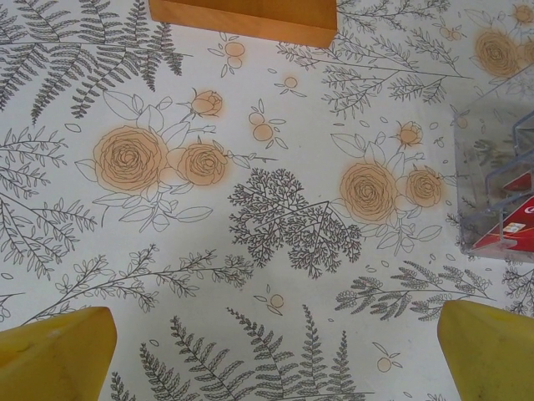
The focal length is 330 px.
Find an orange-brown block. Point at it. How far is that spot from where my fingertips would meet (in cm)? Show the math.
Where the fingertips would meet: pixel (276, 320), depth ≈ 9.4 cm
Orange-brown block: pixel (243, 15), depth ≈ 20.3 cm
Forward = object depth - fingertip depth = 20.3 - 9.4 = 10.9 cm
Right of the fingertips ≈ -1.9 cm
Down from the fingertips ≈ -15.1 cm
Total distance = √(forward² + right² + down²) = √(10.9² + (-1.9)² + (-15.1)²) = 18.7 cm
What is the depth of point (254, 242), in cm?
18.9
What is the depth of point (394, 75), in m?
0.236
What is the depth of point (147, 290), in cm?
17.2
